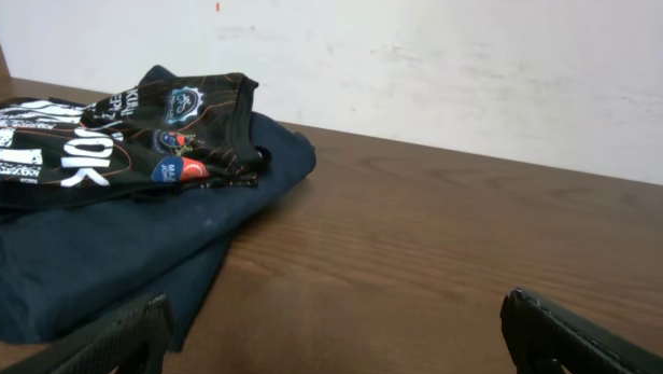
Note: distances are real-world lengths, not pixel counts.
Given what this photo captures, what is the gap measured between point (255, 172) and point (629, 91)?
627mm

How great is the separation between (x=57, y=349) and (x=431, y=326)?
28.5cm

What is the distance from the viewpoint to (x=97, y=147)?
273 millimetres

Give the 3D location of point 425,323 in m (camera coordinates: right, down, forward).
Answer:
(0.081, 0.118, 0.299)

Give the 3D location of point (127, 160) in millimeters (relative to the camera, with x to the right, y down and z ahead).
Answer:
(-157, -21, 271)

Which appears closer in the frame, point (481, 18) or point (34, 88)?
point (481, 18)

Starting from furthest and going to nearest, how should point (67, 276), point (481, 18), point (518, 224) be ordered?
1. point (481, 18)
2. point (518, 224)
3. point (67, 276)

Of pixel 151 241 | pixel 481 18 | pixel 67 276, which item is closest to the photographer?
pixel 67 276

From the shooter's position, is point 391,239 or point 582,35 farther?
point 582,35

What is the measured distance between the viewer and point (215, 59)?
55.9 centimetres

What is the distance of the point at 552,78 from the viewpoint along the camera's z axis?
1.810 ft

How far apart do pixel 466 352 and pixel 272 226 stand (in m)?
0.217

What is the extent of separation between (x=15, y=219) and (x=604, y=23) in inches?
28.91

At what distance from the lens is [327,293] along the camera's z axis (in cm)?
31.1

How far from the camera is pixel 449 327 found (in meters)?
0.299

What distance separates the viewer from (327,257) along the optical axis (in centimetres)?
35.0

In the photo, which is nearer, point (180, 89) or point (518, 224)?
point (180, 89)

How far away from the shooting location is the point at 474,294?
336 millimetres

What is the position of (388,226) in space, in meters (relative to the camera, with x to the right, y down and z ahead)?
(0.066, 0.046, 0.406)

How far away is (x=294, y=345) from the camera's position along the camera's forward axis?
0.867 ft

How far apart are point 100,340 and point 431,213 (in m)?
0.411

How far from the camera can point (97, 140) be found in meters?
0.278

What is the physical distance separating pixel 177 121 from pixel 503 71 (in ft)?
1.603
